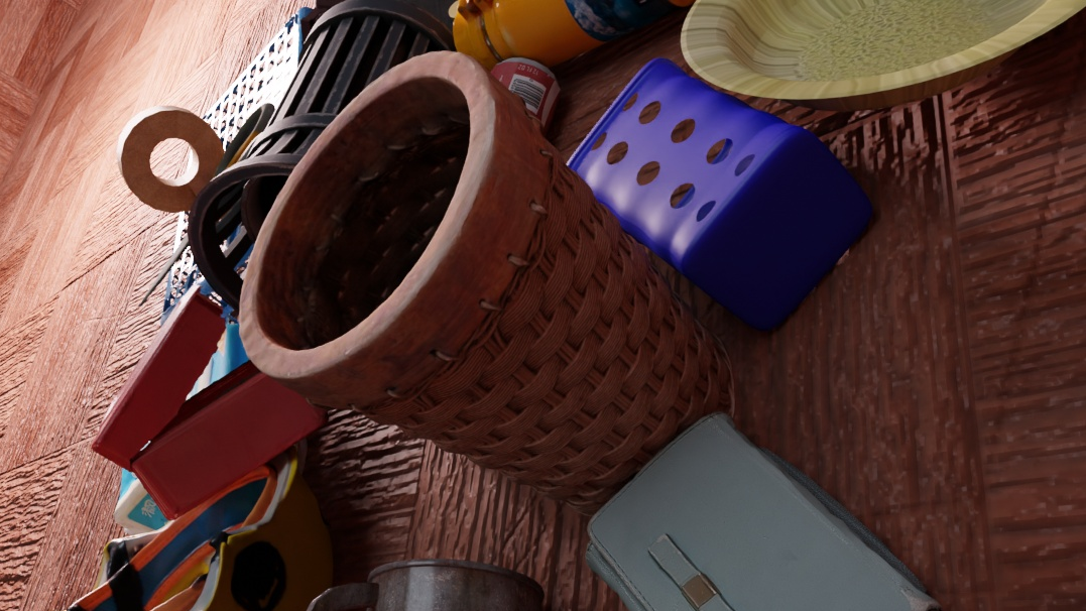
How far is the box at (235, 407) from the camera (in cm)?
64.1
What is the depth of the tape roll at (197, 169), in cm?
85.0
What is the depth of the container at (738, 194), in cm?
46.1
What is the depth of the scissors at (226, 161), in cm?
82.6
